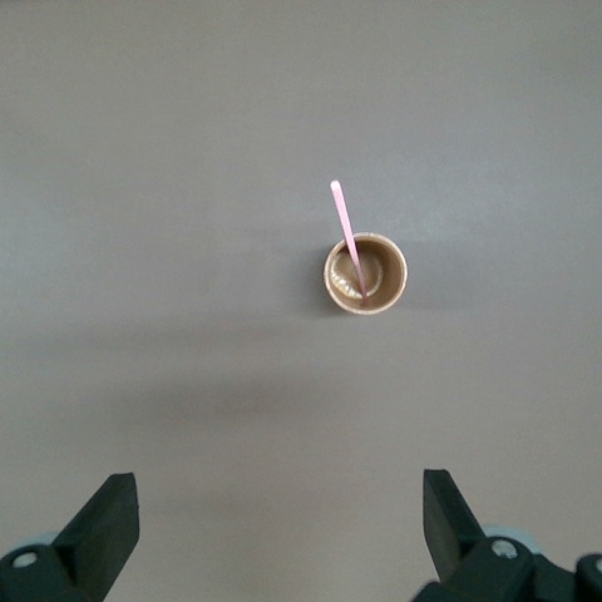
The remaining forward travel before the fingers are even with the cup seen at <378, 270> is 43.4 cm.
The left/right gap between the gripper fingers and the cup seen at <378, 270> measures 9.4 cm right.
